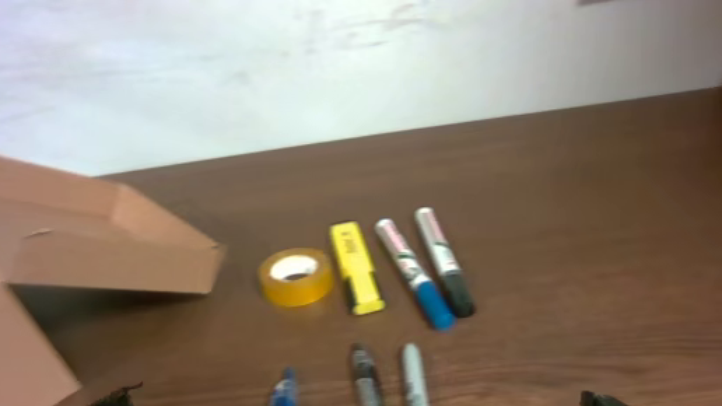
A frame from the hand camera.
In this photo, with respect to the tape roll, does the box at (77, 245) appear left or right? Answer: Left
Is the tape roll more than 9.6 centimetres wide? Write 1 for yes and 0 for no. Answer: 0
